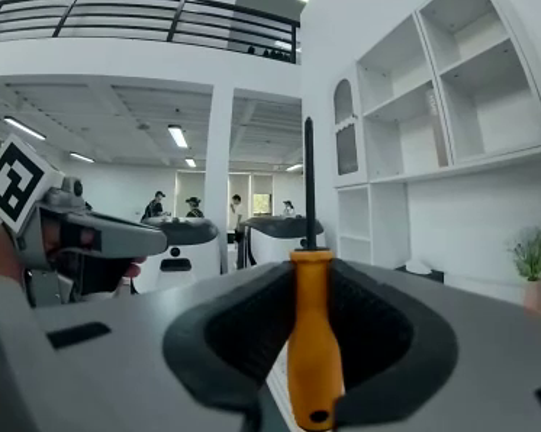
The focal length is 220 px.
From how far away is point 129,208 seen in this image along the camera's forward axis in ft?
19.309

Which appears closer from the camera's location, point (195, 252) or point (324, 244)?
point (195, 252)

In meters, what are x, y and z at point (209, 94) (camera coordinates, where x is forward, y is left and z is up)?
(2.557, 0.853, 1.519)

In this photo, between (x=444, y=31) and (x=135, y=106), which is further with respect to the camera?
(x=135, y=106)

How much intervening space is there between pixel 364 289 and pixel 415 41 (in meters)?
1.099

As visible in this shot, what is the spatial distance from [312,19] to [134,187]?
19.943 feet

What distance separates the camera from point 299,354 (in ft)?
0.388

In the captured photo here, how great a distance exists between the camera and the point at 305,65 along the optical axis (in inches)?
78.39

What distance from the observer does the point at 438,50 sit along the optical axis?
0.463 m

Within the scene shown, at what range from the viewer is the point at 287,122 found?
3.274 meters

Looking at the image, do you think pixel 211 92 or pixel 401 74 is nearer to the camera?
pixel 401 74

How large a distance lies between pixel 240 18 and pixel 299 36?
2.747 feet

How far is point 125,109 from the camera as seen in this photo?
287.5 cm

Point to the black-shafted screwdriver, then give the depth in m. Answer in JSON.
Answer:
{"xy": [312, 347], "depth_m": 0.117}

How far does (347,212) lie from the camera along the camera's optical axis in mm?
1156

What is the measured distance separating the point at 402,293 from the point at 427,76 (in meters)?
1.107

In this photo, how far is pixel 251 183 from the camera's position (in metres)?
5.341

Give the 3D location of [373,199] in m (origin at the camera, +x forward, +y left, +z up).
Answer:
(0.886, -0.444, 0.058)
